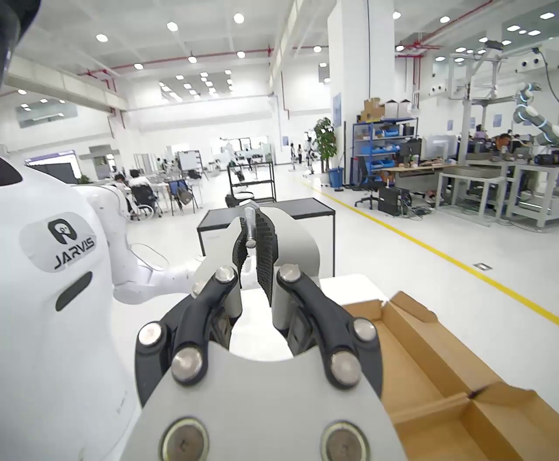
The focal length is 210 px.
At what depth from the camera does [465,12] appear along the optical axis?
3819mm

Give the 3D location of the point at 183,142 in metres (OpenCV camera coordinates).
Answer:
(-2.738, -2.479, 6.616)

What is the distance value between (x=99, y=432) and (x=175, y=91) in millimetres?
7897

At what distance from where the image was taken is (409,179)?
3.734 m

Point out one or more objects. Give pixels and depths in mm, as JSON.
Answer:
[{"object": "bolt", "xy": [250, 220], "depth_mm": 126}]

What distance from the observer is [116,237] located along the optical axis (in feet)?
1.615

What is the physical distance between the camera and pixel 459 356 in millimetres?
549

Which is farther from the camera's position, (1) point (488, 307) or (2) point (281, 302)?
(1) point (488, 307)

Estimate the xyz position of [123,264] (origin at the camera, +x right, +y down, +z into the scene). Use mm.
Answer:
(-377, 111, 538)

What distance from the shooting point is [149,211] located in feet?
15.298

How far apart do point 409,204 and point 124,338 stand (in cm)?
426.3

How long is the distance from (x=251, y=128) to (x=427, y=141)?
16.272 feet

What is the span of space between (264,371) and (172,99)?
7.974m

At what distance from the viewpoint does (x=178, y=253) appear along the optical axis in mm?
2783

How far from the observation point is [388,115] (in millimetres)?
4114

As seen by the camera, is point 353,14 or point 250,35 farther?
point 250,35

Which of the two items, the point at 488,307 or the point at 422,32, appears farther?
the point at 422,32

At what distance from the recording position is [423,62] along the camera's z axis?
5.522 metres
